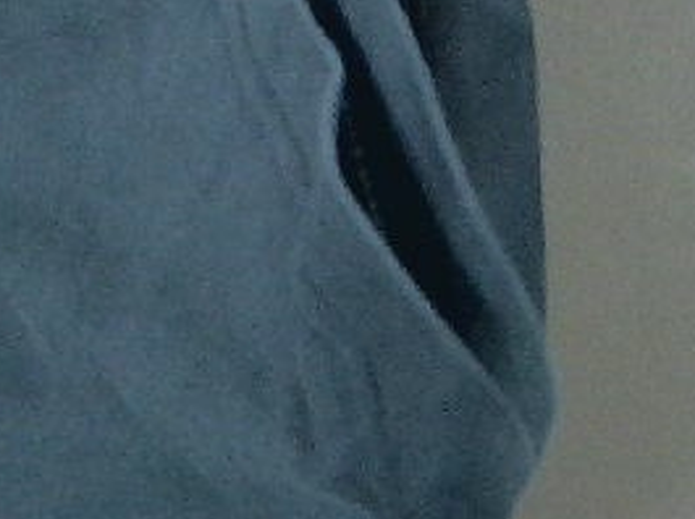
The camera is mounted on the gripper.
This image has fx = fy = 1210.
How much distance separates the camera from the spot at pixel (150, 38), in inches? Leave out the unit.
8.1

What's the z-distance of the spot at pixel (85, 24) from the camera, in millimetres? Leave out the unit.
213

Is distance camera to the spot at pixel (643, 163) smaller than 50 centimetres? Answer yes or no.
Yes

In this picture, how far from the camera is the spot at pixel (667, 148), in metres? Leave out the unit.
0.213

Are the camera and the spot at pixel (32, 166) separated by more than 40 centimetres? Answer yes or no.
No

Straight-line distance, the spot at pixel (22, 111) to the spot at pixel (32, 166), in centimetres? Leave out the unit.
1.0

